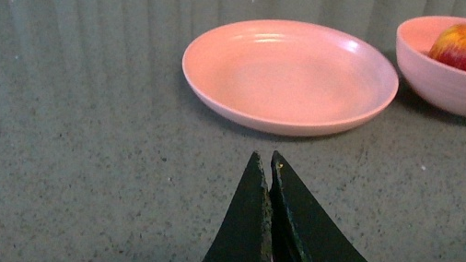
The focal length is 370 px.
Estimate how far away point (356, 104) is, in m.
0.32
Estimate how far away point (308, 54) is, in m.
0.40
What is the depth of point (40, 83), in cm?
35.5
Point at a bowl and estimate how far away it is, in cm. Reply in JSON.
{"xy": [457, 88], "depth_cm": 28.3}
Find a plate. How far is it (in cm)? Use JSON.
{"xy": [291, 75], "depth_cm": 37.0}
